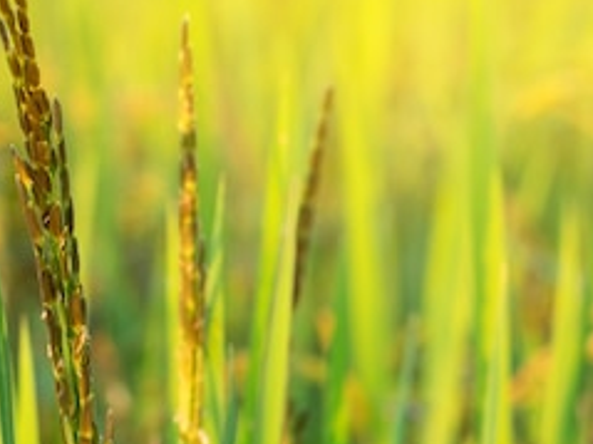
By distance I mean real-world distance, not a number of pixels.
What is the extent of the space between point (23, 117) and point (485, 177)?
1.46ft

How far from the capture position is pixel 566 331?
2.30 feet

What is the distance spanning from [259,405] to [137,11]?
228cm

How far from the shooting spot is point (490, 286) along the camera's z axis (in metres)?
0.68

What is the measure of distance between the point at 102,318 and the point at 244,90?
18.5 inches

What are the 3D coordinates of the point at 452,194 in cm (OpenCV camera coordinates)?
(10, -2, 91)

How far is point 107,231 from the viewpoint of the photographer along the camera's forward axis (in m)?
1.33

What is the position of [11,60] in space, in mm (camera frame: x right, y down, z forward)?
(-64, -36, 316)

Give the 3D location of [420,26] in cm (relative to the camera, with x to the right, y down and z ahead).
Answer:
(22, -35, 260)

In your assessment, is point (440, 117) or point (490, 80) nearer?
point (490, 80)

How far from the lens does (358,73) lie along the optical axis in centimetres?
101

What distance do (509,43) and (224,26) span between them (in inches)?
33.1

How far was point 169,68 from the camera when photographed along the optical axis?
202cm

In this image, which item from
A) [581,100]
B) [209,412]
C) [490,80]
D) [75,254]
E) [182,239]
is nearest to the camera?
[75,254]

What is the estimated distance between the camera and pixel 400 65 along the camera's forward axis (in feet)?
10.3

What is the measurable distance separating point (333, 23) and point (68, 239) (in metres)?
1.29

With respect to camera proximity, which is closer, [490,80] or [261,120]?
[490,80]

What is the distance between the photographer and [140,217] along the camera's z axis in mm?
1618

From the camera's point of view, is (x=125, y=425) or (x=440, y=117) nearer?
(x=125, y=425)

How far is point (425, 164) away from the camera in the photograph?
218 cm

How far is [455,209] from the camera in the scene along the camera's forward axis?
0.81 metres

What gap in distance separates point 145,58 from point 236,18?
2.29 feet

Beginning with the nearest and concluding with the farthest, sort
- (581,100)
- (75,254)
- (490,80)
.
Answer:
(75,254) < (490,80) < (581,100)
